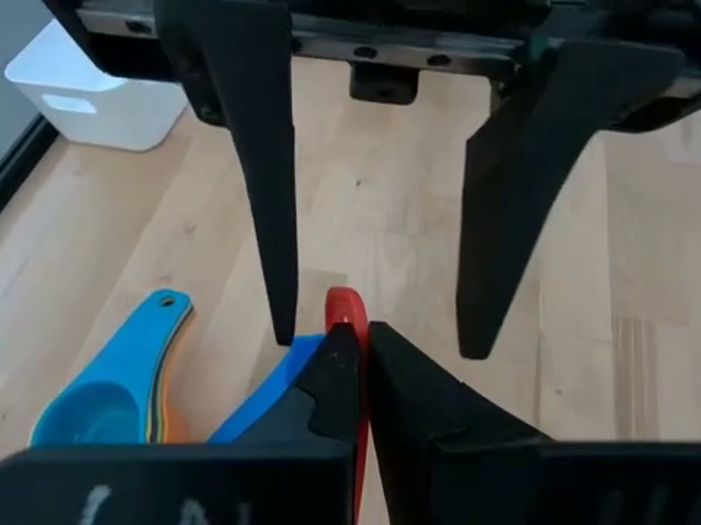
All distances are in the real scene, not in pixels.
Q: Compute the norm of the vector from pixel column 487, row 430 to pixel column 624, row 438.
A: approx. 289 millimeters
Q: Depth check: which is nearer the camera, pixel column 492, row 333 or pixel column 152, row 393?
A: pixel column 492, row 333
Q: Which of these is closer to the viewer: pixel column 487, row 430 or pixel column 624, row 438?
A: pixel column 487, row 430
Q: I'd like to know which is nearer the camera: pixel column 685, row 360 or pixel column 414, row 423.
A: pixel column 414, row 423
